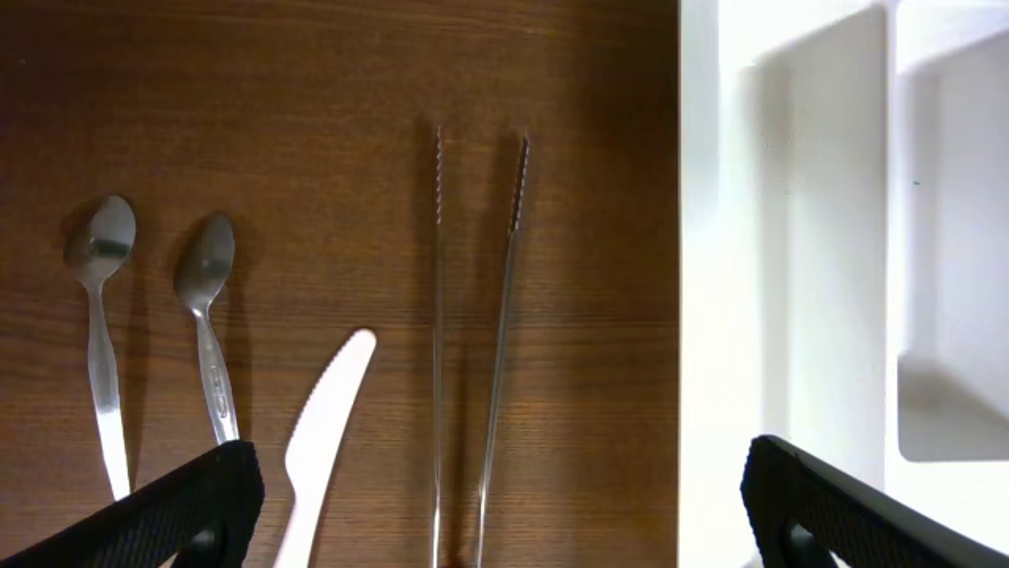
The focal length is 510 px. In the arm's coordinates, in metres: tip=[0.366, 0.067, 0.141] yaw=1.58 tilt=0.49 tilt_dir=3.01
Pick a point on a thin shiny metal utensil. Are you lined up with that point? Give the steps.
Thin shiny metal utensil: pixel (524, 160)
Going straight down, the gripper lands at: (480, 365)
Error right in the picture ≈ 0.020 m
Error up in the picture ≈ 0.099 m
Picture right, in the arm's axes = (cos(yaw), sin(yaw)) = (cos(1.58), sin(1.58)) = (-0.009, 1.000)
Picture up, in the arm's axes = (-sin(yaw), cos(yaw)) = (-1.000, -0.009)
Move = error right × picture right + error up × picture up = 0.020 × (-0.009, 1.000) + 0.099 × (-1.000, -0.009) = (-0.099, 0.019) m
Goal = tip + move = (0.366, 0.067) + (-0.099, 0.019) = (0.267, 0.086) m
Distance to move = √((-0.099)² + 0.019²) = 0.101 m
Lined up (within 0.02 m)? 0.101 ≥ 0.02, so no
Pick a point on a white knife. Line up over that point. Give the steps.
White knife: pixel (317, 436)
Going straight down, the gripper lands at: (480, 365)
Error right in the picture ≈ -0.075 m
Error up in the picture ≈ -0.033 m
Picture right, in the arm's axes = (cos(yaw), sin(yaw)) = (cos(1.58), sin(1.58)) = (-0.009, 1.000)
Picture up, in the arm's axes = (-sin(yaw), cos(yaw)) = (-1.000, -0.009)
Move = error right × picture right + error up × picture up = -0.075 × (-0.009, 1.000) + (-0.033) × (-1.000, -0.009) = (0.034, -0.075) m
Goal = tip + move = (0.366, 0.067) + (0.034, -0.075) = (0.400, -0.008) m
Distance to move = √(0.034² + (-0.075)²) = 0.082 m
Already lined up (within 0.02 m)? 0.082 ≥ 0.02, so no
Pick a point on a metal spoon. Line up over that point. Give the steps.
Metal spoon: pixel (205, 269)
Going straight down, the gripper lands at: (480, 365)
Error right in the picture ≈ -0.127 m
Error up in the picture ≈ 0.044 m
Picture right, in the arm's axes = (cos(yaw), sin(yaw)) = (cos(1.58), sin(1.58)) = (-0.009, 1.000)
Picture up, in the arm's axes = (-sin(yaw), cos(yaw)) = (-1.000, -0.009)
Move = error right × picture right + error up × picture up = -0.127 × (-0.009, 1.000) + 0.044 × (-1.000, -0.009) = (-0.043, -0.127) m
Goal = tip + move = (0.366, 0.067) + (-0.043, -0.127) = (0.323, -0.060) m
Distance to move = √((-0.043)² + (-0.127)²) = 0.134 m
Already lined up (within 0.02 m)? 0.134 ≥ 0.02, so no
